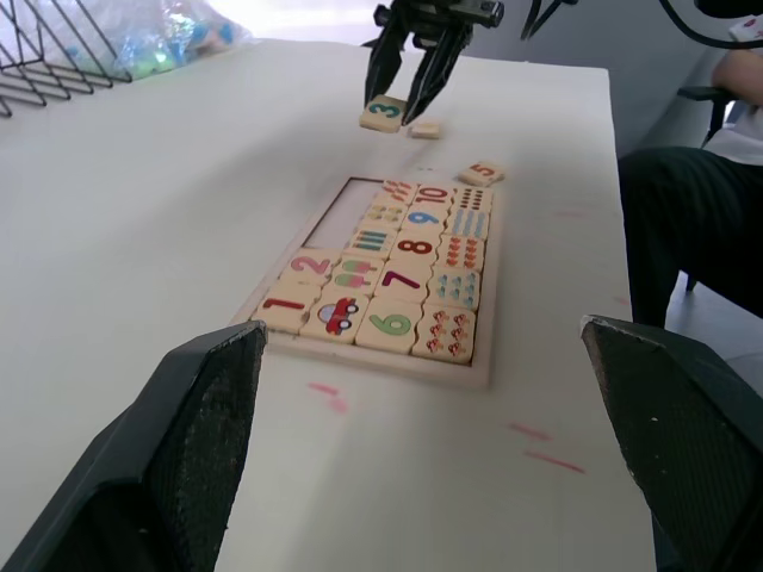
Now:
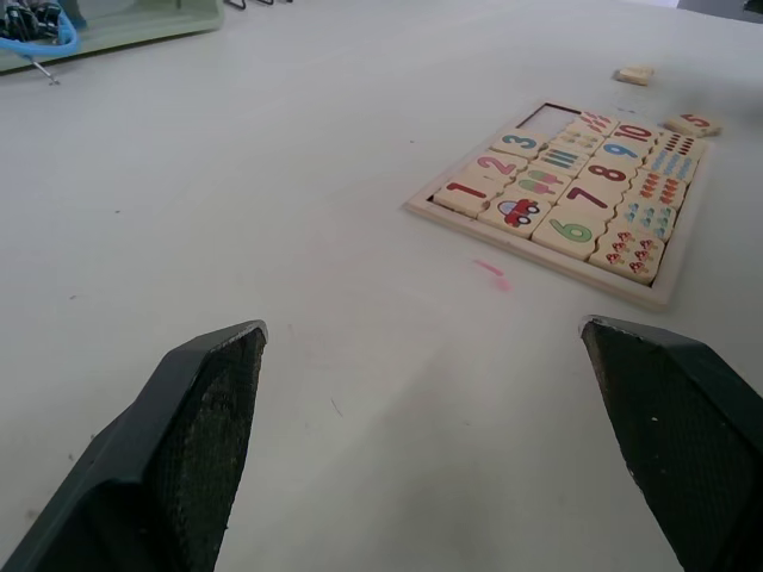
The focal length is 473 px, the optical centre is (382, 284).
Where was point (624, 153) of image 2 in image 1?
[427, 220]
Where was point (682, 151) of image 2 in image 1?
[475, 206]
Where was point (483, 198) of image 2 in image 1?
[302, 309]
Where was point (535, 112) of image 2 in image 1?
[341, 191]
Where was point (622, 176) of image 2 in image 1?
[429, 247]
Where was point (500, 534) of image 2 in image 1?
out of view
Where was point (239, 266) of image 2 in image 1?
[31, 481]
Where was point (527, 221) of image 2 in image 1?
[348, 324]
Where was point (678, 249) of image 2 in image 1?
[488, 317]
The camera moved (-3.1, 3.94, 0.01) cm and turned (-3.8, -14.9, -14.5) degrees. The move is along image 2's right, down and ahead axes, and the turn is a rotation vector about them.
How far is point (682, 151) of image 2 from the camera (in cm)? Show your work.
Same point in image 1: (475, 206)
Lens distortion: small
With the camera's turn undone = (475, 206) rotated by (3.8, 14.9, 14.5) degrees = (637, 210)
Shift in y = 210 - 151 = 59 px
Pixels from centre = 210 - 284 = -74 px
Depth = (focal length * move down - pixels from centre * move ahead) / shift = (473 * 3.94 - (-74) * 0.01) / 59 = (1863.62 - (-0.74)) / 59 = 1864.36 / 59 = 31.6 cm
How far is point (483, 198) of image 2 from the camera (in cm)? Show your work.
Same point in image 1: (302, 309)
Lens distortion: small
With the camera's turn undone = (302, 309) rotated by (3.8, 14.9, 14.5) degrees = (425, 273)
Shift in y = 273 - 198 = 75 px
Pixels from centre = 273 - 284 = -11 px
Depth = (focal length * move down - pixels from centre * move ahead) / shift = (473 * 3.94 - (-11) * 0.01) / 75 = (1863.62 - (-0.11)) / 75 = 1863.73 / 75 = 24.8 cm
